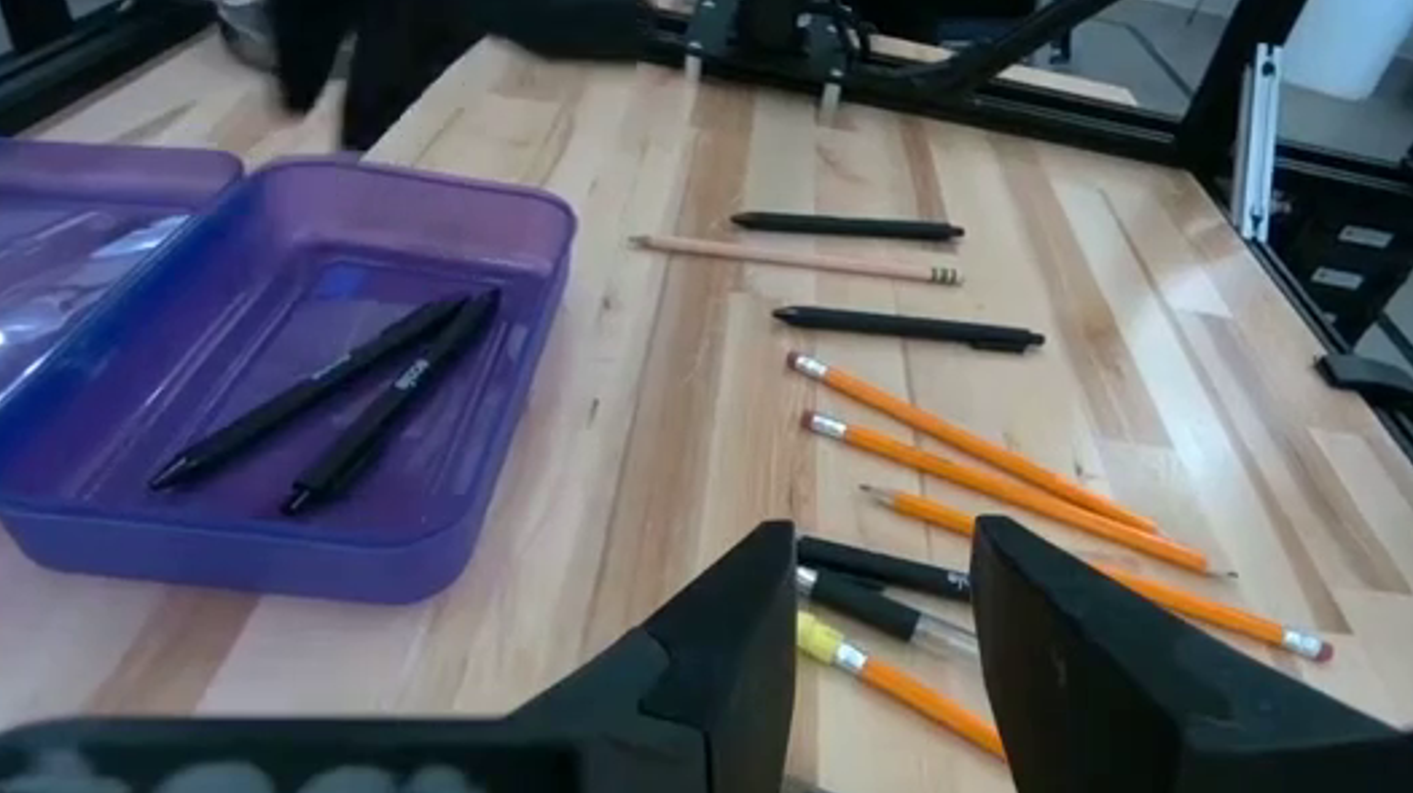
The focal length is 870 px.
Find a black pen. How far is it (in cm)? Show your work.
Pixel: (245, 434)
Opposite edges: (152, 489), (462, 300)
Span in pixels = sqrt((462 - 152)^2 + (489 - 300)^2) = 363 px
Physical span: about 13.2 cm
Distance = focal length * physical span / span in pixels = 870 * 13.2 / 363 = 31.6 cm
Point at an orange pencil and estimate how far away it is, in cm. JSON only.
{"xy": [858, 436], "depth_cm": 37.1}
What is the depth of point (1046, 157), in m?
0.68
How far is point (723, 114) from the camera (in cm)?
60.8
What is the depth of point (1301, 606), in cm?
35.3
